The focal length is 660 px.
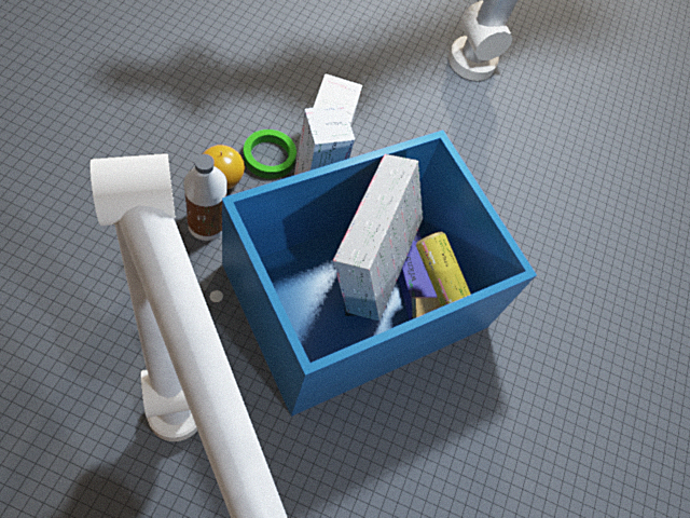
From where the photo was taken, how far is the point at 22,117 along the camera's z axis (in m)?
1.259

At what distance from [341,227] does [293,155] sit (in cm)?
17.5

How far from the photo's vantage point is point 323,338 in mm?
1146

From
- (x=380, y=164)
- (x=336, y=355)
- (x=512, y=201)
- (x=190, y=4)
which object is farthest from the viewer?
(x=190, y=4)

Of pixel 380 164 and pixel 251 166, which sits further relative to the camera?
pixel 251 166

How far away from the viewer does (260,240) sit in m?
1.140

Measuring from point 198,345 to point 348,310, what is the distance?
1.551 feet

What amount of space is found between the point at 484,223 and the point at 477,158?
1.162 feet

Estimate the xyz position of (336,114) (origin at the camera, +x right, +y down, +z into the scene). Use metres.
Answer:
(-0.014, -0.244, 1.113)

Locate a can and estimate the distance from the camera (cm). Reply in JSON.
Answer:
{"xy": [442, 269], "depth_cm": 106.8}

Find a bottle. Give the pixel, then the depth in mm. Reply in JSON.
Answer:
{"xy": [205, 199], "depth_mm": 1081}

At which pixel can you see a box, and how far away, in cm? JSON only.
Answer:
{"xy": [380, 237], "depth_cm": 98.0}

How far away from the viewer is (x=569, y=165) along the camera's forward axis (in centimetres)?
142.8

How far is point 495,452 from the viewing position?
1.102 meters

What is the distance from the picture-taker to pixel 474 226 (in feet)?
3.645

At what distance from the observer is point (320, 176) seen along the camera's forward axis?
3.427 feet

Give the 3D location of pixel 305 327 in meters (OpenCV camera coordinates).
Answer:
(-0.069, 0.120, 1.149)

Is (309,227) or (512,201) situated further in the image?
(512,201)

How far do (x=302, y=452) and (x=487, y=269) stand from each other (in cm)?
43.4

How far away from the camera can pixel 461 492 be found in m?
1.062
